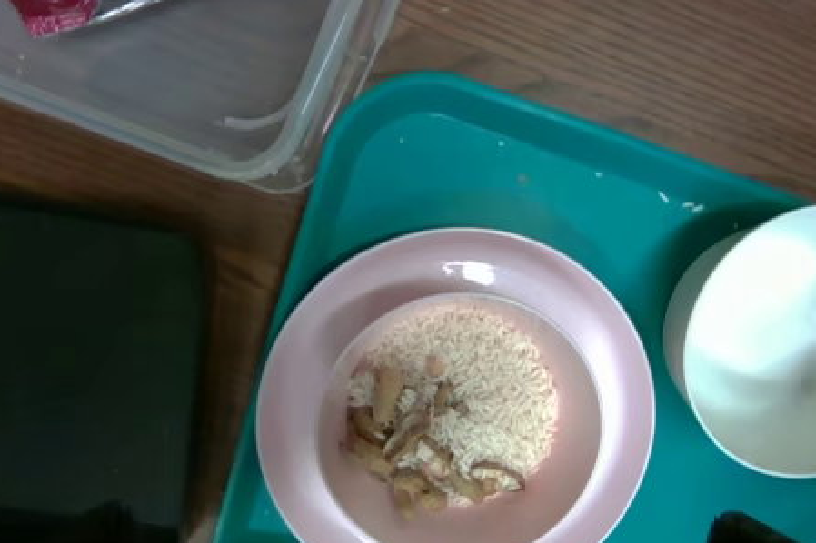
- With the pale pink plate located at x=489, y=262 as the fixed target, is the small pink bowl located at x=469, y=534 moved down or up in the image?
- up
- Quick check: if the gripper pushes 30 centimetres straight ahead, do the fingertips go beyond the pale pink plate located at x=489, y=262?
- yep
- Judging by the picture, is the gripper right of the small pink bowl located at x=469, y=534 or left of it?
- left
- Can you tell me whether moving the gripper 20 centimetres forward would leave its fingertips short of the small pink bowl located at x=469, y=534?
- nope
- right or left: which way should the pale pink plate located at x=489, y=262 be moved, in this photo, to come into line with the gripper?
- left
